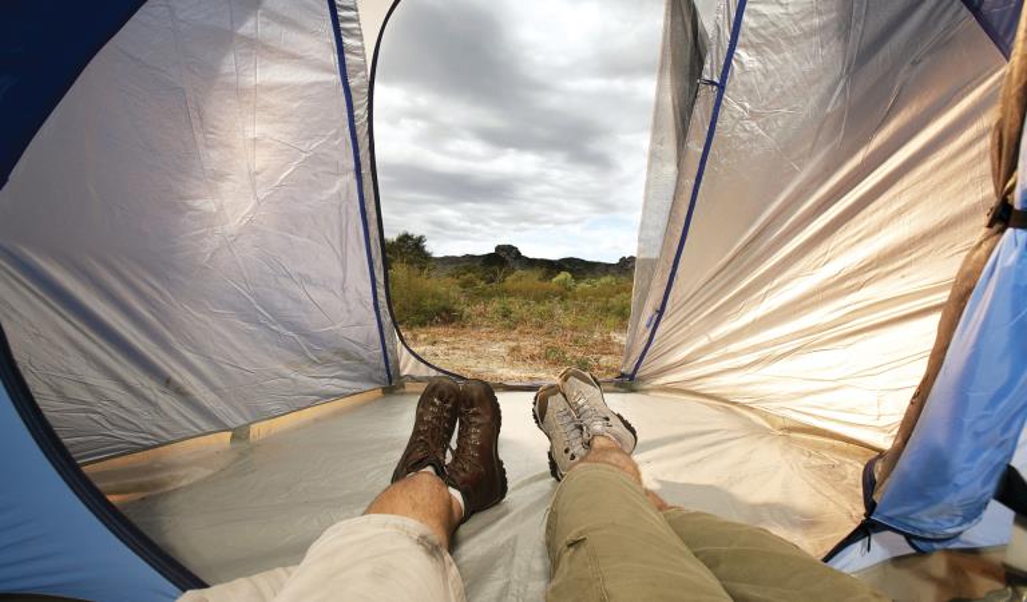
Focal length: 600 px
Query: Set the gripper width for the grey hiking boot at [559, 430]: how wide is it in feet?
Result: 0.3
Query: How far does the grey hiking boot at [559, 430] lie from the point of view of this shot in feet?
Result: 4.2
